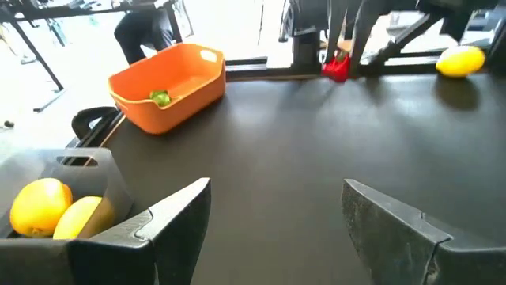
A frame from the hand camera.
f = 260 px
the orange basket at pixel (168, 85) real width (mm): 203
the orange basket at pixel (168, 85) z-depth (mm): 537
